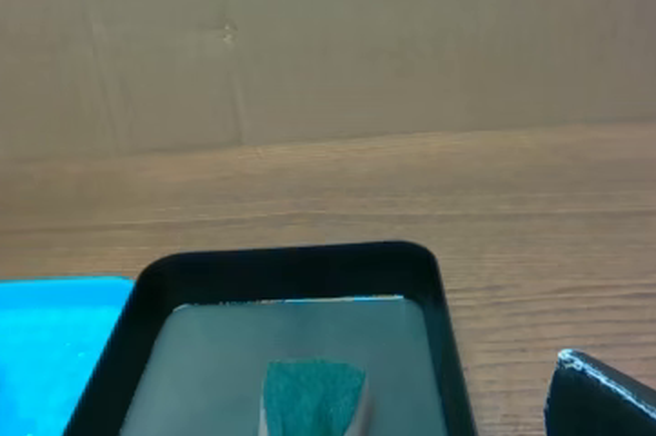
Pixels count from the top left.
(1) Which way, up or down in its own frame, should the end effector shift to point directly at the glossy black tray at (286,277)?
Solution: It's down in the gripper's frame.
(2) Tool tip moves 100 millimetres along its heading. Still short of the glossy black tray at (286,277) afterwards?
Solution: Yes
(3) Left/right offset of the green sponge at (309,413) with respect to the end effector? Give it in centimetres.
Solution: About 2.2 centimetres to the right.
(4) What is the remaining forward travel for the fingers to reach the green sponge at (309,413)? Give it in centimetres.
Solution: Estimated 13.3 centimetres.
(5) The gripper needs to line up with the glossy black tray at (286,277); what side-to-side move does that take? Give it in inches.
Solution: Roughly 0.6 inches to the right.
